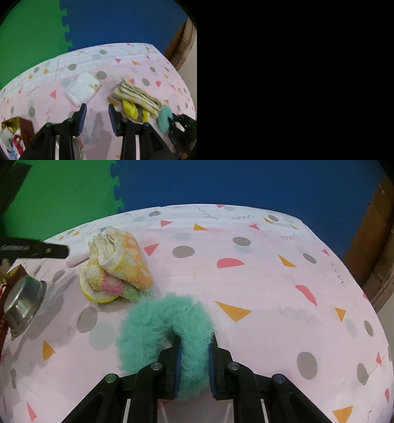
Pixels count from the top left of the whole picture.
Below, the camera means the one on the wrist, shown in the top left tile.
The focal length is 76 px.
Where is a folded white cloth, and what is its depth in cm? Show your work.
Pixel: (83, 88)
Endpoints: (71, 101), (95, 76)
Size in the image = √((95 − 71)² + (101 − 76)²) = 35 px
Actual size ≈ 8.3 cm
Depth = focal length × actual size ÷ size in the image = 76 × 8.3 ÷ 35 = 18.0 cm
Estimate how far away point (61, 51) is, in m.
0.286
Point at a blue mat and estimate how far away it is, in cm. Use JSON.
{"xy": [117, 22], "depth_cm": 24.8}
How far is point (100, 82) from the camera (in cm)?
19.0
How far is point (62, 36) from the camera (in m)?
0.236
